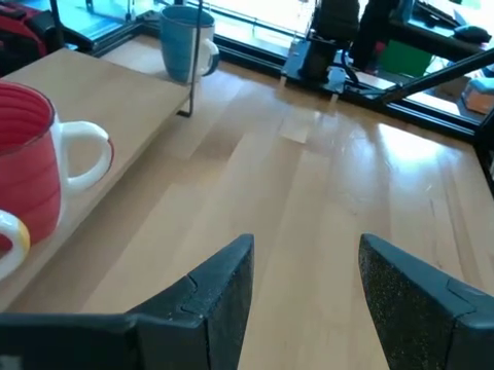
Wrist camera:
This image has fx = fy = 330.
Query: Please say distance from gripper finger tip until the red mug @ [7, 139].
Result: approximately 10.0 in
